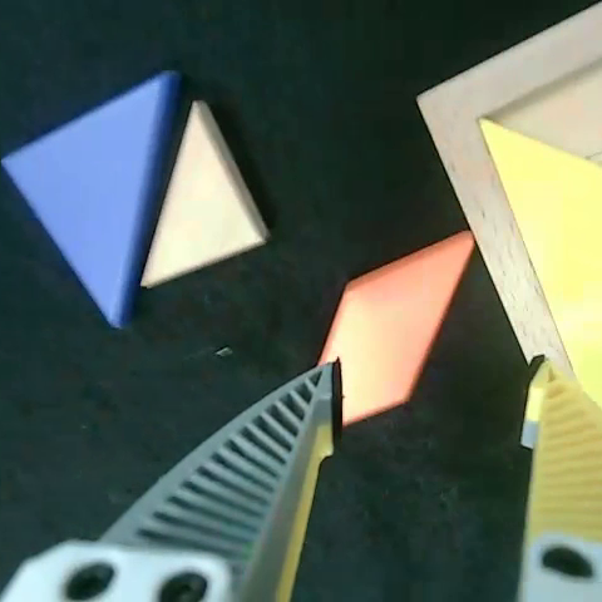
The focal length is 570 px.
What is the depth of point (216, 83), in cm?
13.2
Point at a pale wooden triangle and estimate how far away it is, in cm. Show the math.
Position in the image: (201, 207)
Endpoints: (167, 192), (262, 219)
Size in pixels = √((262 − 167)² + (219 − 192)²) = 99 px
Actual size ≈ 2.3 cm
Depth = focal length × actual size ÷ size in pixels = 570 × 2.3 ÷ 99 = 13.2 cm
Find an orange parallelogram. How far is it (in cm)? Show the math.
Position in the image: (395, 320)
Endpoints: (340, 301), (434, 340)
Size in pixels = √((434 − 340)² + (340 − 301)²) = 102 px
Actual size ≈ 2.7 cm
Depth = focal length × actual size ÷ size in pixels = 570 × 2.7 ÷ 102 = 15.1 cm
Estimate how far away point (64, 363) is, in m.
0.162
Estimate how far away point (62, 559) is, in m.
0.070
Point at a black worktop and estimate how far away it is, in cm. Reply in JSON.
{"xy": [359, 75], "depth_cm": 13.0}
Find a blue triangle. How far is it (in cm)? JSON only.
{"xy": [88, 188], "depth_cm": 13.6}
